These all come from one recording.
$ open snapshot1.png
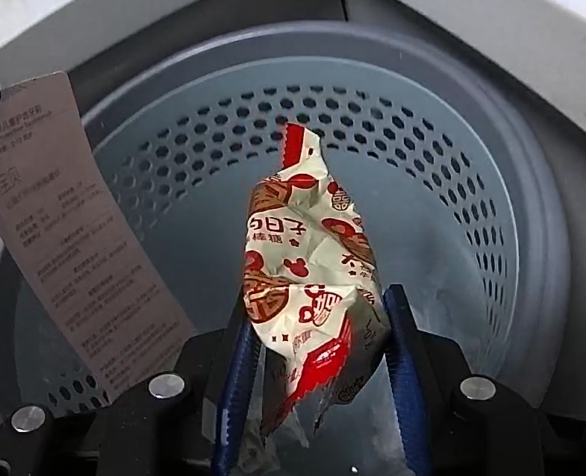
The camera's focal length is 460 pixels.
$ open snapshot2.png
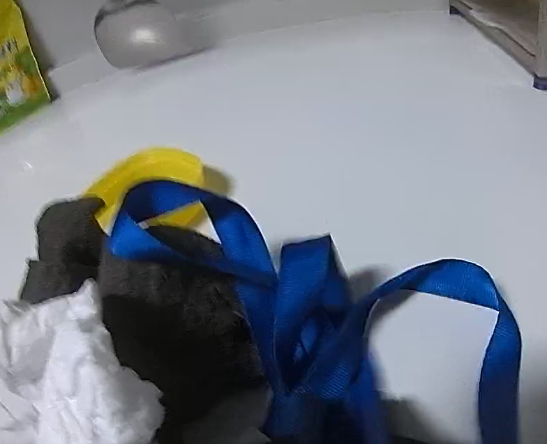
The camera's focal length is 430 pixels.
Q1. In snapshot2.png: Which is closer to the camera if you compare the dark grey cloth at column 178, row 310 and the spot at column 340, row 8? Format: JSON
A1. {"estimate": "dark grey cloth at column 178, row 310"}

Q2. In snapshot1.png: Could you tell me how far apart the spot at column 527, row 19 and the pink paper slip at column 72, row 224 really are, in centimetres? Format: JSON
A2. {"estimate_cm": 17.7}

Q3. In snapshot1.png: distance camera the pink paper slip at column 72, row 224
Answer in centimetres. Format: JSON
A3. {"estimate_cm": 16.9}

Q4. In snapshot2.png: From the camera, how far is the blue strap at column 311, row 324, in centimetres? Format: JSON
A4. {"estimate_cm": 12.6}

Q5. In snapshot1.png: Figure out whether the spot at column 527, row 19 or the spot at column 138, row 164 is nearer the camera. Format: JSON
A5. {"estimate": "spot at column 527, row 19"}

